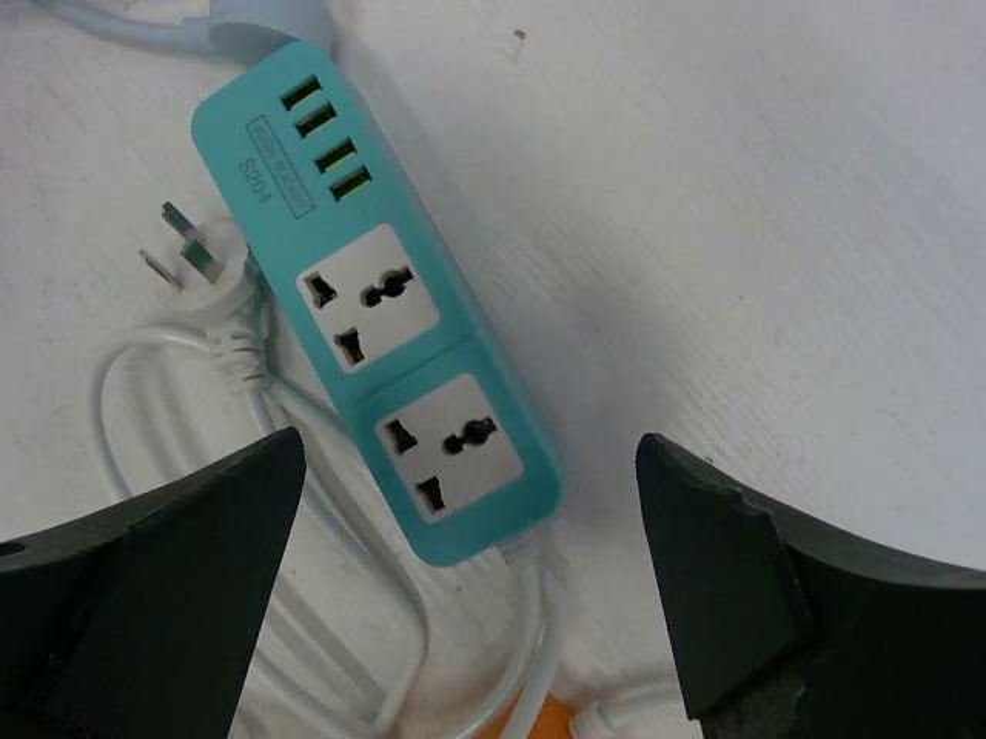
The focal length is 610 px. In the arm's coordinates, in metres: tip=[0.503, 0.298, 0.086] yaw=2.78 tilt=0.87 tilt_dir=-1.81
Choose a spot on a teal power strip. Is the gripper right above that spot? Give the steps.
Teal power strip: at (419, 377)
Spot straight below the gripper: (482, 434)
Offset right in the image ≈ -0.018 m
Offset up in the image ≈ 0.016 m
Image right, in the arm's axes = (cos(yaw), sin(yaw)) = (cos(2.78), sin(2.78)) = (-0.935, 0.354)
Image up, in the arm's axes = (-sin(yaw), cos(yaw)) = (-0.354, -0.935)
Move = offset right × image right + offset up × image up = -0.018 × (-0.935, 0.354) + 0.016 × (-0.354, -0.935) = (0.011, -0.021) m
New position = tip + move = (0.503, 0.298) + (0.011, -0.021) = (0.514, 0.277) m
Length of the move = √(0.011² + (-0.021)²) = 0.024 m
Lined up (within 0.02 m)? 0.024 ≥ 0.02, so no
